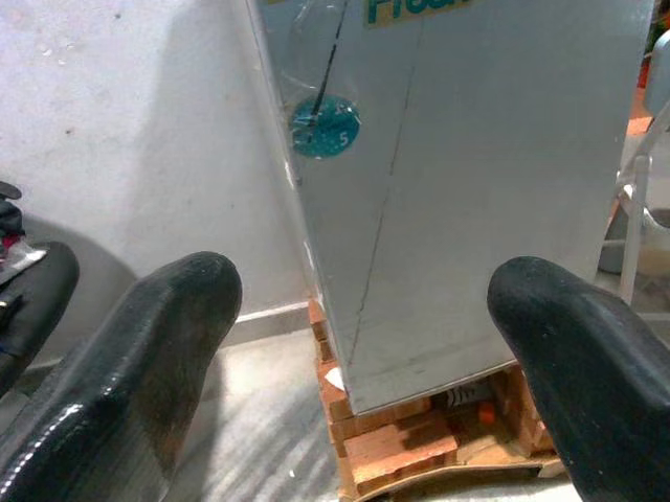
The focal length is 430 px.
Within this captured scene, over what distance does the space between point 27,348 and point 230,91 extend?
62.0cm

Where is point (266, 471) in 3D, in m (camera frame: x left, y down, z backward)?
(0.154, 0.483, -0.928)

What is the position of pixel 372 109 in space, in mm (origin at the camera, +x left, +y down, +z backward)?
(-38, -153, -461)

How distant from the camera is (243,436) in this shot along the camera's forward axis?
1.00 meters

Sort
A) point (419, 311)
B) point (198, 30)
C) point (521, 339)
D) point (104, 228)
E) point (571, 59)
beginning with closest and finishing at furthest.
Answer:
point (521, 339) < point (571, 59) < point (419, 311) < point (198, 30) < point (104, 228)

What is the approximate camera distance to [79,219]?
98.6 centimetres

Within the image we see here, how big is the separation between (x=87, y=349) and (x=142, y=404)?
12 millimetres

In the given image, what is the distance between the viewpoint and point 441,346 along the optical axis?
697 millimetres

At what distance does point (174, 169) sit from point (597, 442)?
3.309ft

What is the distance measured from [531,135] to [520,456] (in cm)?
64.3

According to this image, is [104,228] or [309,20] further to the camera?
[104,228]

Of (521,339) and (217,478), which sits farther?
(217,478)

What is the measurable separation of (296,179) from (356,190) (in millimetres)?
73

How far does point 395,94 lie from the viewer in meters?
0.46

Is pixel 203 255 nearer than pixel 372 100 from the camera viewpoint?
Yes

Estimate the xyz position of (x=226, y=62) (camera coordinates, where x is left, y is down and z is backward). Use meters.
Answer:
(0.226, -0.387, -0.872)

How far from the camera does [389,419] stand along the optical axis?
34.80 inches

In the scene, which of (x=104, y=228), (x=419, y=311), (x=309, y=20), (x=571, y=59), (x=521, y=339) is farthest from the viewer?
(x=104, y=228)

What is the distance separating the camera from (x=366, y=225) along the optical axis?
1.760 feet

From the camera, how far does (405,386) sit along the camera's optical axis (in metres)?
0.73

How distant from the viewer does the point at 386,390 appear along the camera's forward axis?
72.1 centimetres

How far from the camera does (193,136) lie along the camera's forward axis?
0.93 meters

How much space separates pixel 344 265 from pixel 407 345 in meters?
0.20
